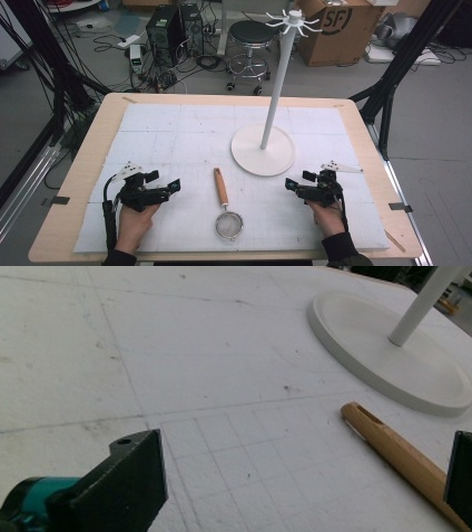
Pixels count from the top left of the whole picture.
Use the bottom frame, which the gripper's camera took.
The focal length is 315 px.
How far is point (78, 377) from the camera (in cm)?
16.7
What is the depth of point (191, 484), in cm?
15.1
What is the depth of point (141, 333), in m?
0.21
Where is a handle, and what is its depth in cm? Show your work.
Position in the image: (402, 457)
Edge pixels: (403, 478), (423, 456)
Apparent size = √((423 − 403)² + (478 − 456)²) = 30 px
True size ≈ 2.0 cm
Distance from the camera = focal length × true size ÷ apparent size = 315 × 2.0 ÷ 30 = 21.0 cm
